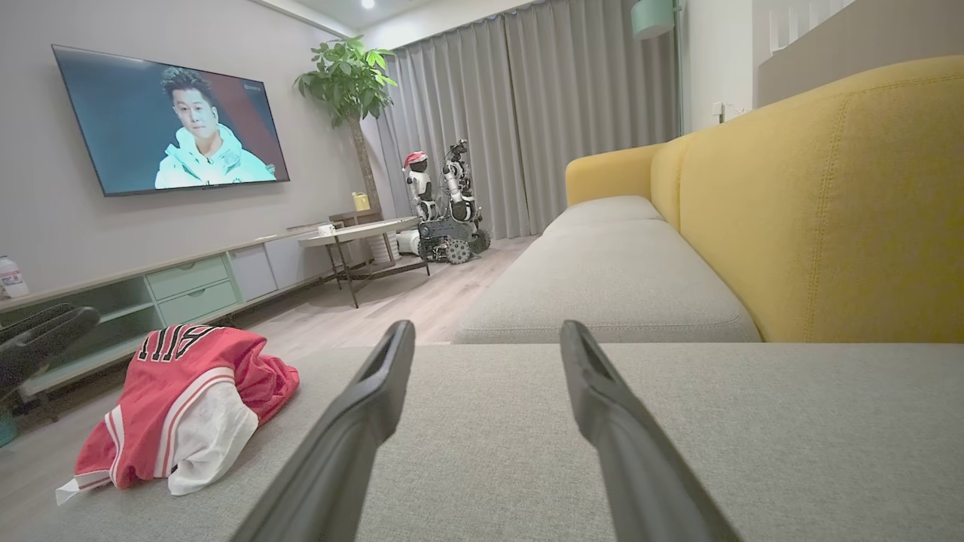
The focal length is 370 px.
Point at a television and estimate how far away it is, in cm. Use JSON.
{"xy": [178, 130], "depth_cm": 215.3}
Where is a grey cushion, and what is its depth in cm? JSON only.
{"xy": [614, 275], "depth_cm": 81.7}
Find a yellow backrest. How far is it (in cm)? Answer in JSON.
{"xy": [822, 189], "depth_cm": 47.6}
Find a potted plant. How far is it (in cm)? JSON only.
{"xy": [346, 83], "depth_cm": 316.7}
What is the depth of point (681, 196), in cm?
143.5
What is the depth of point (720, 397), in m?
0.341
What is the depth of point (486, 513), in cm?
27.0
